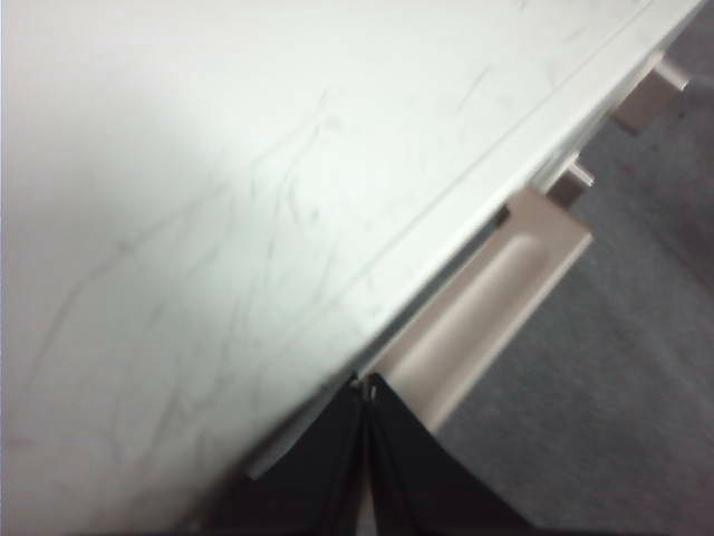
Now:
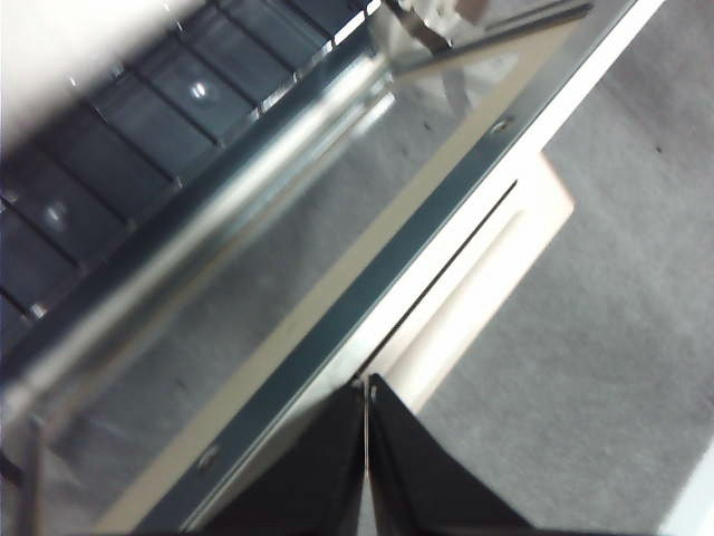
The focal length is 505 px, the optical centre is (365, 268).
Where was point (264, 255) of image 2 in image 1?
hidden
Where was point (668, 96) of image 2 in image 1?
out of view
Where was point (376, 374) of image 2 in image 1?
on the gripper
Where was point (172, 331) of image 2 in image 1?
hidden
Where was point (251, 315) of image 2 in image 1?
hidden
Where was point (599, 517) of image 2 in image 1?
out of view
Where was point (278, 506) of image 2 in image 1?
on the gripper
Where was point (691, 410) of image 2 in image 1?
out of view
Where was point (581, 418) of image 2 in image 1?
out of view
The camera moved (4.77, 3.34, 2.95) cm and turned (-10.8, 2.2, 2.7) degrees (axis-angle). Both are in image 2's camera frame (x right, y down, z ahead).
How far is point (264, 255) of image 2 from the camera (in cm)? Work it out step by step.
Match in image 1: hidden, so can't triangulate
Estimated depth ≈ 29.7 cm
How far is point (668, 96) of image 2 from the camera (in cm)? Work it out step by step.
Match in image 1: out of view, so can't triangulate
Estimated depth ≈ 36.6 cm
